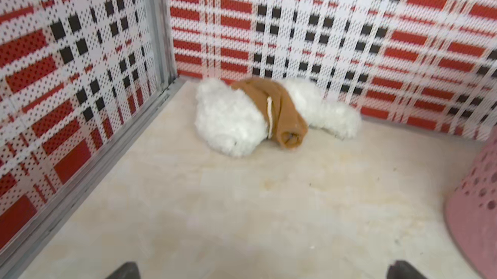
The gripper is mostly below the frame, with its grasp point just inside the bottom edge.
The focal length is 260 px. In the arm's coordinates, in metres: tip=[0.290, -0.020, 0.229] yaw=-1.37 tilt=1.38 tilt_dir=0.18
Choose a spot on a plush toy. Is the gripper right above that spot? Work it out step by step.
Plush toy: pixel (248, 112)
Spot straight below the gripper: below the image
Gap right in the image ~ -0.009 m
Gap up in the image ~ 0.289 m
Image right, in the arm's axes = (cos(yaw), sin(yaw)) = (cos(-1.37), sin(-1.37)) = (0.199, -0.980)
Image up, in the arm's axes = (-sin(yaw), cos(yaw)) = (0.980, 0.199)
Move = gap right * image right + gap up * image up = -0.009 * (0.199, -0.980) + 0.289 * (0.980, 0.199) = (0.281, 0.066) m
Goal = tip + move = (0.290, -0.020) + (0.281, 0.066) = (0.571, 0.046) m
Distance to move = sqrt(0.281**2 + 0.066**2) = 0.289 m
Lined up (within 0.02 m)? 0.289 >= 0.02, so no
